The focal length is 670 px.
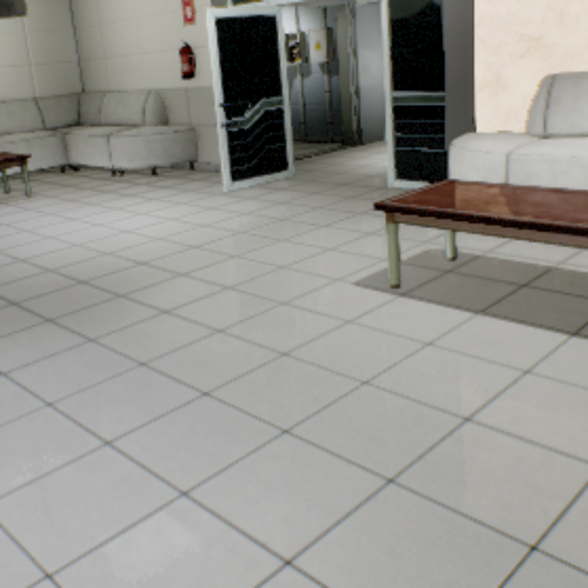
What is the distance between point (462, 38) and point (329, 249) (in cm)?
245

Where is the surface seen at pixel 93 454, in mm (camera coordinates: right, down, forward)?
(-781, 603, 2662)

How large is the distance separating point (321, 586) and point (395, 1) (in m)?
5.76

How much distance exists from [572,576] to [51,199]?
23.7 feet

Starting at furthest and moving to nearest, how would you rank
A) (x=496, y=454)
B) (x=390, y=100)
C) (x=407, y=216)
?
(x=390, y=100) → (x=407, y=216) → (x=496, y=454)

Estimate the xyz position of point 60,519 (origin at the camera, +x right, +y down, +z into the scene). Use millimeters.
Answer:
(-784, 735, 2308)

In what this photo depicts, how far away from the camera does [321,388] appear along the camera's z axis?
303 centimetres

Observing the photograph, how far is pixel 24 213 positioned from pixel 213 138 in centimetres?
273

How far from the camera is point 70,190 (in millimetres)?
8341

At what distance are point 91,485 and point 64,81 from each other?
30.9 ft

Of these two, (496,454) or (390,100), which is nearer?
(496,454)

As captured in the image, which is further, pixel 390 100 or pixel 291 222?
pixel 390 100

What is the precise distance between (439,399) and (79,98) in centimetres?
935

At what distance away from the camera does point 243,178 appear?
24.9ft

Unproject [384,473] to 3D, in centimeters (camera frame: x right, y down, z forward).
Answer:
(31, 60, 244)

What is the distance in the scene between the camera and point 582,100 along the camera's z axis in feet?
16.9

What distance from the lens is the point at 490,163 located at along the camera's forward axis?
515 centimetres

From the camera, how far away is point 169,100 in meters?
9.17

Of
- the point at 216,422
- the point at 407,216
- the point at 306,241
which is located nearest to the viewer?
the point at 216,422

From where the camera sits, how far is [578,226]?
321cm

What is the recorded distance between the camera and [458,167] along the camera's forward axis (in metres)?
5.48

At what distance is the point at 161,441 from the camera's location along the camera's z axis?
2715 millimetres
